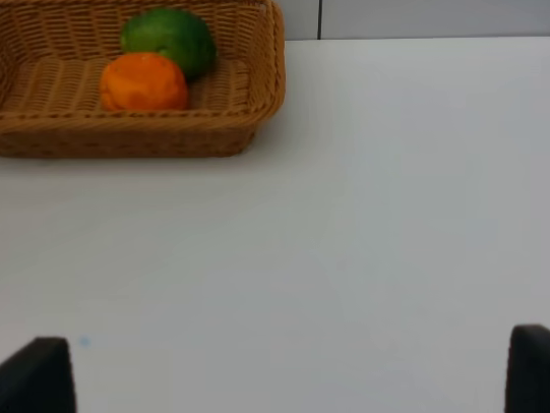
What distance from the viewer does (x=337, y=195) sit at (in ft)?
1.739

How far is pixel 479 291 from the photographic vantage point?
0.464 m

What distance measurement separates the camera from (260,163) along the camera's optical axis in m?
0.557

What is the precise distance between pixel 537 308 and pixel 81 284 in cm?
33.5

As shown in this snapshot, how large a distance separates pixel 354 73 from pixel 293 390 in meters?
0.363

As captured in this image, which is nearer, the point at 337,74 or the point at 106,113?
the point at 106,113

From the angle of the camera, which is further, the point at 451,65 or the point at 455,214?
the point at 451,65

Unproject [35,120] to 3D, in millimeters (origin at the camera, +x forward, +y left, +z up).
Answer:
(492, 189, 68)

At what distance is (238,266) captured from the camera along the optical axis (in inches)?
18.83

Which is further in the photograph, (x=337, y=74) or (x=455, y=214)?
(x=337, y=74)

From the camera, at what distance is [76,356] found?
42.4 centimetres

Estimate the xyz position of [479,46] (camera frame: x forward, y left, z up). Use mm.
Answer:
(688, -225, 176)

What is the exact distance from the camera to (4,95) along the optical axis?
2.022 feet

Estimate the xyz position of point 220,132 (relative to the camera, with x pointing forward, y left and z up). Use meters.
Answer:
(0.523, 0.046, 0.062)

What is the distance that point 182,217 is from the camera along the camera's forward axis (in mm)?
512

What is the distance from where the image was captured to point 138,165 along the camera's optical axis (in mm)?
553

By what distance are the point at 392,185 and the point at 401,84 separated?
5.84 inches

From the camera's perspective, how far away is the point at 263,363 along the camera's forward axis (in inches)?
16.61

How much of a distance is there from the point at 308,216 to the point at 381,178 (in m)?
0.080

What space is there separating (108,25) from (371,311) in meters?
0.404

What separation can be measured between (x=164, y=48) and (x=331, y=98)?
0.560 feet
